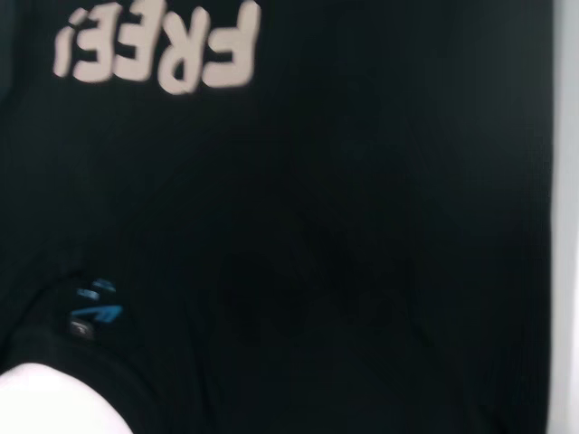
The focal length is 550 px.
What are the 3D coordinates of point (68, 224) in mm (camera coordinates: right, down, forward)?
(-150, 4, 365)

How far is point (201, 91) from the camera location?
1.063 ft

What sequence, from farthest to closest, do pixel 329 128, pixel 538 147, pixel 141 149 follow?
pixel 141 149 > pixel 329 128 > pixel 538 147

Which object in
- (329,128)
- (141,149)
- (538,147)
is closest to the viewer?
(538,147)

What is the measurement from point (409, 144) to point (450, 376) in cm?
10.4

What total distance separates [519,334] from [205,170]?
0.184 meters

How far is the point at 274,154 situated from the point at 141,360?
0.140 metres

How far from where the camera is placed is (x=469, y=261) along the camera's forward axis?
0.233 m

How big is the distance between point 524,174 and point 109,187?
24.6cm

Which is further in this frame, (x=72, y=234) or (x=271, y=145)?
(x=72, y=234)

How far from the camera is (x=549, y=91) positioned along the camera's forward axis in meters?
0.228

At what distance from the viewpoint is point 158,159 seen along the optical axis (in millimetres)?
333

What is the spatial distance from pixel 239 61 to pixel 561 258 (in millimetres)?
196

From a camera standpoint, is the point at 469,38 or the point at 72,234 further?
the point at 72,234

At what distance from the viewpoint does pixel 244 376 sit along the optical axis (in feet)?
0.914

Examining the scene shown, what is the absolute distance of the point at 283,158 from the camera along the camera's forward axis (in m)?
0.288

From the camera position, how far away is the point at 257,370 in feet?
0.904

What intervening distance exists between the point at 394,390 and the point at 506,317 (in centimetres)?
5.7

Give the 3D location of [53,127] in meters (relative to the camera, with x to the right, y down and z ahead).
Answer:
(-0.168, -0.063, 0.387)

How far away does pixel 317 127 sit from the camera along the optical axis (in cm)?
28.0

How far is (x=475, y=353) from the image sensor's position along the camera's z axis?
0.227 meters

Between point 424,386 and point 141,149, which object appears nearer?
point 424,386

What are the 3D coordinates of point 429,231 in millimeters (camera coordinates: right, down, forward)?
(60, 6, 243)
